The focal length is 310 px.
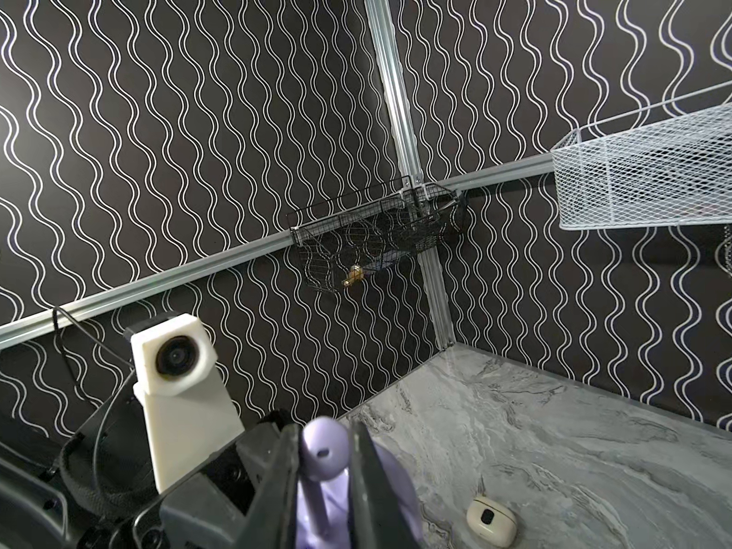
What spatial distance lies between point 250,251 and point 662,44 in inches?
26.11

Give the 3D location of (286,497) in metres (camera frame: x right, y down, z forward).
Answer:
(-0.017, 0.045, 0.065)

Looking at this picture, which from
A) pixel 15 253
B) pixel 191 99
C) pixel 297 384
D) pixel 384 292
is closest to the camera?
pixel 15 253

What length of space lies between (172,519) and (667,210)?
1.678 feet

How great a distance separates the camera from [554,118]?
1.842 ft

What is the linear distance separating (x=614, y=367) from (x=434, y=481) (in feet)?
1.253

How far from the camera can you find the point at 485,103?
0.637 m

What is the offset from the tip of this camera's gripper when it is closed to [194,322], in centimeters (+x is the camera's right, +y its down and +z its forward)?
(-7.4, -2.5, 5.3)

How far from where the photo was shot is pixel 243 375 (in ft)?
2.006

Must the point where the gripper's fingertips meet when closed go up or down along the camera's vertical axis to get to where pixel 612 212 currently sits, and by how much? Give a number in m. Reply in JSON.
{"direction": "up", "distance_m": 0.119}

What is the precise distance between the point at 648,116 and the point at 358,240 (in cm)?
50.2

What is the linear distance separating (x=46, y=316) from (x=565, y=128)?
0.871 metres

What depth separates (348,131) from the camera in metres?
0.713

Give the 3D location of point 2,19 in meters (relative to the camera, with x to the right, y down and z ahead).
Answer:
(-0.528, -0.349, 0.365)

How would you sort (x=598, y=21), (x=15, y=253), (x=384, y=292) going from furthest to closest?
(x=384, y=292)
(x=598, y=21)
(x=15, y=253)

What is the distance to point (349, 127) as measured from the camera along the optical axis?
71.3cm

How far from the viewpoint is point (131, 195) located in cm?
47.3

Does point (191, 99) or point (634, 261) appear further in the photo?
point (634, 261)

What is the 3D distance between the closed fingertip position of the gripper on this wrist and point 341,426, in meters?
0.011

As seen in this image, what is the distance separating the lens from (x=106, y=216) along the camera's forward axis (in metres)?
0.455

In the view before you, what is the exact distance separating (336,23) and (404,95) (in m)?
0.217

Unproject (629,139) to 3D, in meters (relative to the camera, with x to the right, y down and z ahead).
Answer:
(0.291, -0.143, 0.389)

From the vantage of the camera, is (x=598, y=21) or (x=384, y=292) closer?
(x=598, y=21)

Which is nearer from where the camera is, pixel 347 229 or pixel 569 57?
pixel 569 57

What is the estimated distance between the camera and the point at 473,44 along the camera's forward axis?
618mm

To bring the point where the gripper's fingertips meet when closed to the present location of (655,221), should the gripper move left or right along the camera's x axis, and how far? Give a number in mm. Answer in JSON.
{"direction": "right", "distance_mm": 337}

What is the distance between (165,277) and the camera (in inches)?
19.55
